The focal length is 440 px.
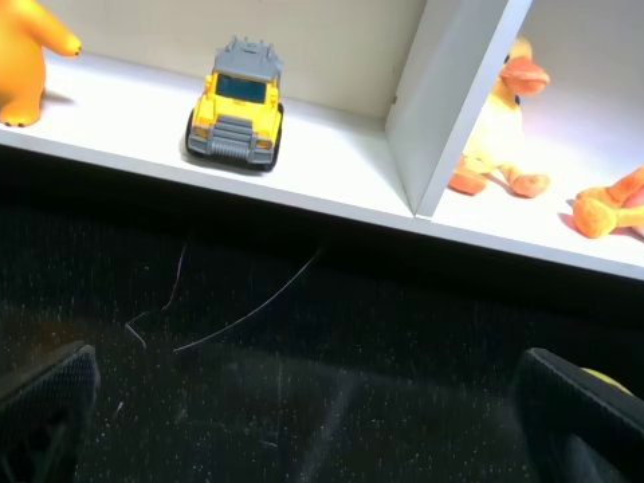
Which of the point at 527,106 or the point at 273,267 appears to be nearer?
the point at 273,267

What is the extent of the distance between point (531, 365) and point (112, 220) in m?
0.351

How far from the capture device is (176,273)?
33.0 cm

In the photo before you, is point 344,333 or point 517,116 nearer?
point 344,333

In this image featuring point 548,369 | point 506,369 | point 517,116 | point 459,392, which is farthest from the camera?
point 517,116

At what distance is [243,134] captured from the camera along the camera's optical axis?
27.2 cm

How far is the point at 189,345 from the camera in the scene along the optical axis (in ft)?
0.911

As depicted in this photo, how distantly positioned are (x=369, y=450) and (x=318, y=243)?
0.201 meters

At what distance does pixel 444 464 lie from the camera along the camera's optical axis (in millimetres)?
259

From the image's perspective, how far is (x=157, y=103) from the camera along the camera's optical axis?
14.08 inches

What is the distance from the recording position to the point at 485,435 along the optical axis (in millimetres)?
284

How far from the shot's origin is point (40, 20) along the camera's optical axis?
25.0cm

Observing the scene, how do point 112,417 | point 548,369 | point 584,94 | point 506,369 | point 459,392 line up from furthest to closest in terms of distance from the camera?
point 584,94
point 506,369
point 459,392
point 112,417
point 548,369

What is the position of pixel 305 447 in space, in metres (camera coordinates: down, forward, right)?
(0.115, 0.243, -0.010)

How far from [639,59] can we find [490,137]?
0.532 ft

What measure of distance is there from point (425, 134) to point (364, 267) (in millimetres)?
132

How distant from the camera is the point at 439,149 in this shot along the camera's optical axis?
0.290 metres

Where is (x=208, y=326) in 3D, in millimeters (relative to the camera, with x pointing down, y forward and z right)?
(59, 295, -79)

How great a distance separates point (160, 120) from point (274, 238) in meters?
0.142

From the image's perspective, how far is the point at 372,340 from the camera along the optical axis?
0.327 m

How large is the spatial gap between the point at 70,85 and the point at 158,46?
10.8 centimetres

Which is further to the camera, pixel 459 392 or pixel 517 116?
pixel 517 116

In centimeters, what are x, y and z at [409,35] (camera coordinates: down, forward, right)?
(-19.2, 41.4, 8.1)
